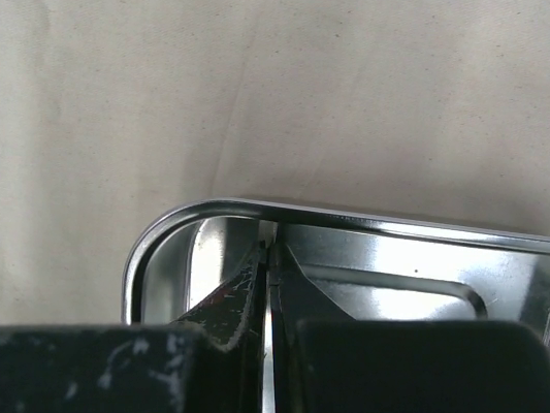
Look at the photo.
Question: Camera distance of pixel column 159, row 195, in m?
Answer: 0.151 meters

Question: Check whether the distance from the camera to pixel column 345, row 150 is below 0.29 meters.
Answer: Yep

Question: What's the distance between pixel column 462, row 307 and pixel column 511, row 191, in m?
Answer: 0.048 meters

